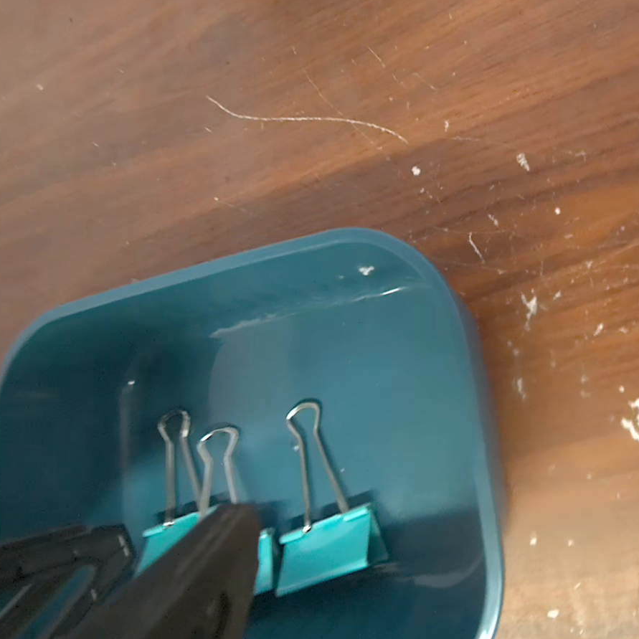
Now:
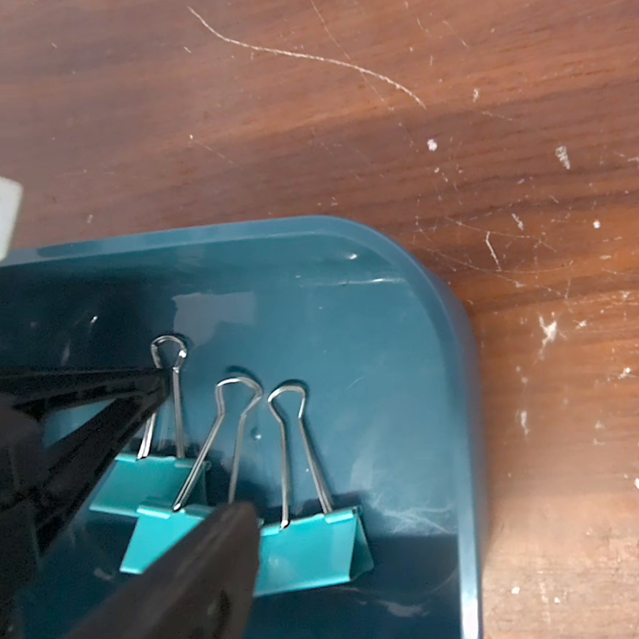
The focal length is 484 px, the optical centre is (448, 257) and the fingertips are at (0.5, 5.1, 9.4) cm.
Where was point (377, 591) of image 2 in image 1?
[408, 568]
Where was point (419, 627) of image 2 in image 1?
[451, 593]
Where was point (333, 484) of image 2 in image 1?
[348, 487]
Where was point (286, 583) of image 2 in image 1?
[305, 579]
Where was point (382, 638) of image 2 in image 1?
[417, 609]
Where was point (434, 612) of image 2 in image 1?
[465, 576]
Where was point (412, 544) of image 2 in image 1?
[436, 520]
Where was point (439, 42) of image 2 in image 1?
[412, 90]
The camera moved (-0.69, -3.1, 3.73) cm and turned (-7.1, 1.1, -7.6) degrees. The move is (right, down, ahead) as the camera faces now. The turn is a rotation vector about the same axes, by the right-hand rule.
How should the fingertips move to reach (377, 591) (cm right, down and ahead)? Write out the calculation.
In image 1: (408, 568)
Lens distortion: small
With the camera's turn undone = (408, 568) rotated by (7.1, -1.1, 7.6) degrees = (367, 482)
Shift in y = 482 - 591 = -109 px
Pixels from centre = 482 - 257 = 225 px
Depth = (focal length × move down - pixels from centre × move ahead) / shift = (484 × (-3.1) - 225 × 3.73) / (-109) = (-1500.4 - 839.25) / (-109) = -2339.65 / (-109) = 21.5 cm
Right of the camera ≈ -3.2 cm
Down from the camera ≈ 13.9 cm
Offset = (right, down, depth) - fingertips = (-3.2, 13.9, 21.5) - (0.5, 5.1, 9.4) = (-3.7, 8.8, 12.1) cm
Between the fingers? no
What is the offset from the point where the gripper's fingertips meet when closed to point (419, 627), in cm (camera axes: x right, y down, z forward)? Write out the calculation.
In image 1: (451, 593)
Lens distortion: small
With the camera's turn undone = (451, 593) rotated by (7.1, -1.1, 7.6) degrees = (404, 508)
Shift in y = 508 - 627 = -119 px
Pixels from centre = 508 - 257 = 251 px
Depth = (focal length × move down - pixels from centre × move ahead) / shift = (484 × (-3.1) - 251 × 3.73) / (-119) = (-1500.4 - 936.23) / (-119) = -2436.63 / (-119) = 20.5 cm
Right of the camera ≈ -1.2 cm
Down from the camera ≈ 14.7 cm
Offset = (right, down, depth) - fingertips = (-1.2, 14.7, 20.5) - (0.5, 5.1, 9.4) = (-1.7, 9.6, 11.1) cm
Between the fingers? no
